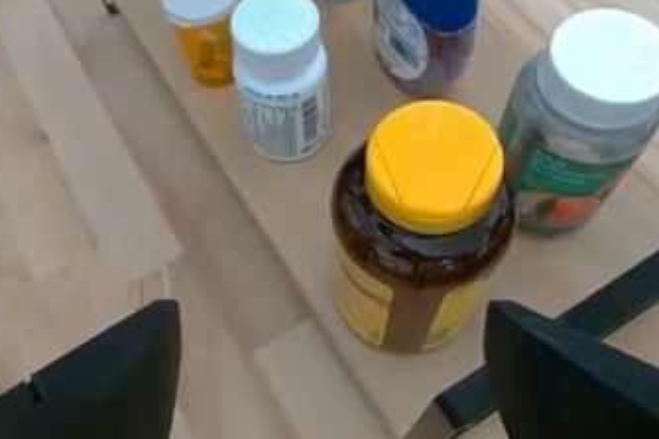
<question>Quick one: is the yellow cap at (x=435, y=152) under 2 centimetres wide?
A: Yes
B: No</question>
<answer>B: No</answer>
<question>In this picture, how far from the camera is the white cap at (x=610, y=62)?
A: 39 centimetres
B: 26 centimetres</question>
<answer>B: 26 centimetres</answer>
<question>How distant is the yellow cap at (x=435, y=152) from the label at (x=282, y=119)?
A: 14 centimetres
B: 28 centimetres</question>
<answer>A: 14 centimetres</answer>
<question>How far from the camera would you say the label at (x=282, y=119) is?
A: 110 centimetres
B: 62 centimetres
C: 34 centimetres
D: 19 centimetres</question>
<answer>C: 34 centimetres</answer>
